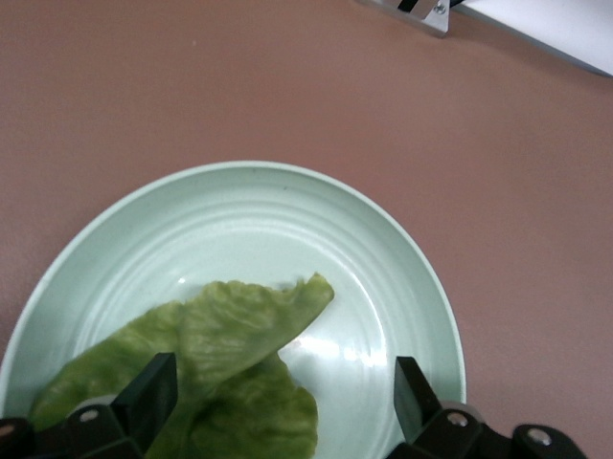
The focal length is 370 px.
Locate the lettuce with one point. <221, 367>
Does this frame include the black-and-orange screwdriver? No
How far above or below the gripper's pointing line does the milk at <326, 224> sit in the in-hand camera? Not visible
